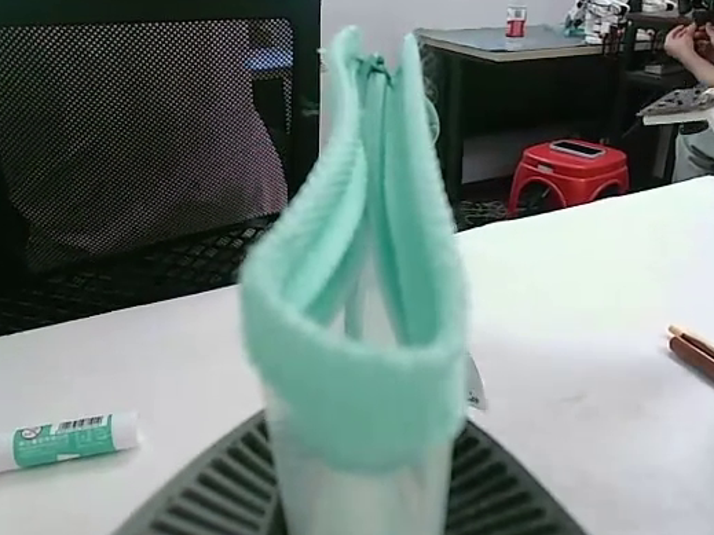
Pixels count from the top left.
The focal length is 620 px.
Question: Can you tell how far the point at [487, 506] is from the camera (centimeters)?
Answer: About 12.3 centimetres from the camera.

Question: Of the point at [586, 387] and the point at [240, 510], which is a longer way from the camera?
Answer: Probably the point at [586, 387].

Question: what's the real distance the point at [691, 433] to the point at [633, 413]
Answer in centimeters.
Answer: My estimate is 3.2 centimetres.

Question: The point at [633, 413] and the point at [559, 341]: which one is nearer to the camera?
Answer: The point at [633, 413], it seems.

